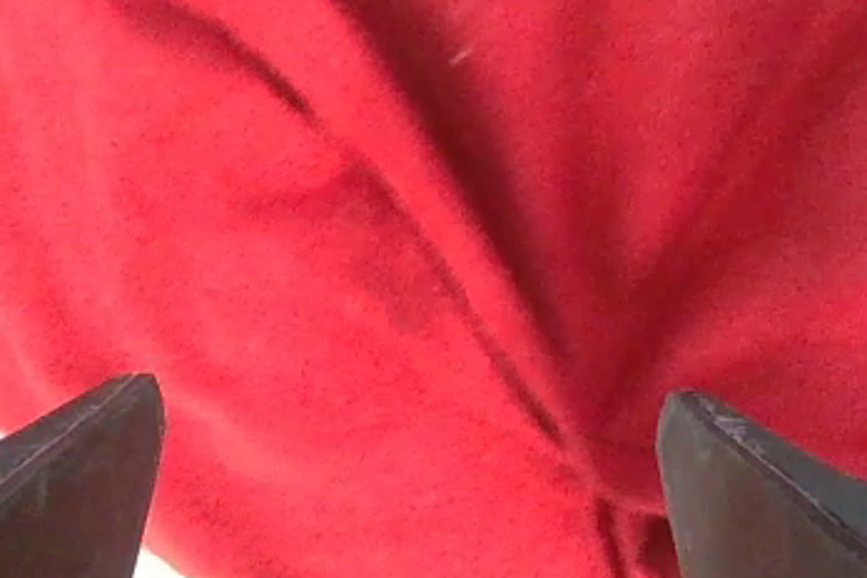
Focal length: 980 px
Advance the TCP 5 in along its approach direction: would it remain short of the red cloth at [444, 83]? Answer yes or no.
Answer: No
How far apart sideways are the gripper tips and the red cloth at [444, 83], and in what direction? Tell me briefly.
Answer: About 0.3 in to the right, I think.
